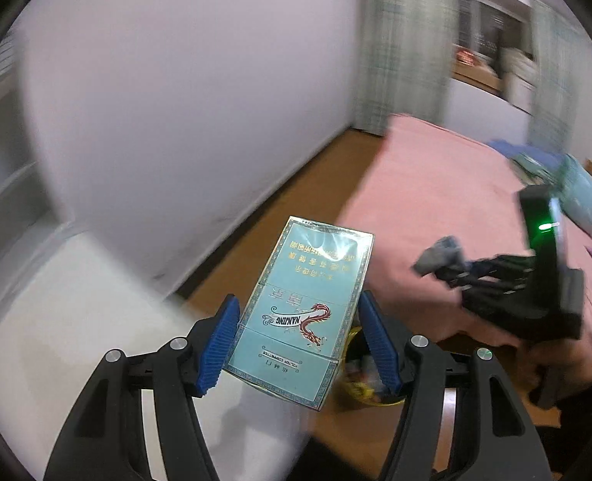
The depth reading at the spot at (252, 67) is 81.9 cm.
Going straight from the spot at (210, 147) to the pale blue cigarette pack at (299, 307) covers 87.8 cm.
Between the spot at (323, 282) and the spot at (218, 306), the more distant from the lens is the spot at (218, 306).
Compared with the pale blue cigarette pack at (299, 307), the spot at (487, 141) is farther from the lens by 184.4 cm.
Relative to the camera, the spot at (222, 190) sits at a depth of 100.3 cm.
